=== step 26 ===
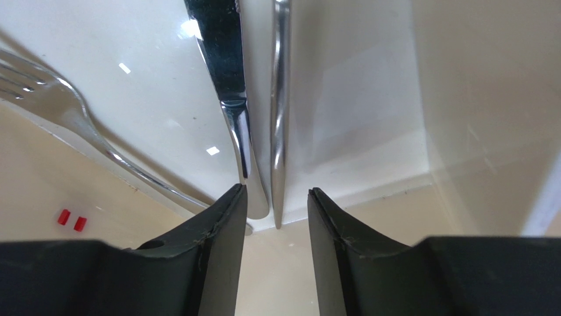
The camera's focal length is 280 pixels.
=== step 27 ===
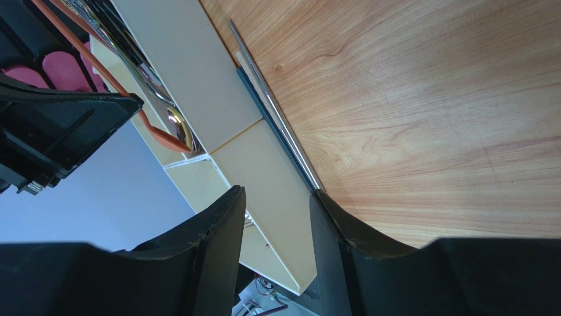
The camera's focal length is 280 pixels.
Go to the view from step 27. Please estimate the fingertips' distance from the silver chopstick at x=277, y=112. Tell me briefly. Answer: Looks like 127 mm.
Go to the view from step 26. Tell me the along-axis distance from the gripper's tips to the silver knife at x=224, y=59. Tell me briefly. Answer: 10 mm in the pointing direction.
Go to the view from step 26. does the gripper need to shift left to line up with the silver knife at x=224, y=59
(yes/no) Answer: yes
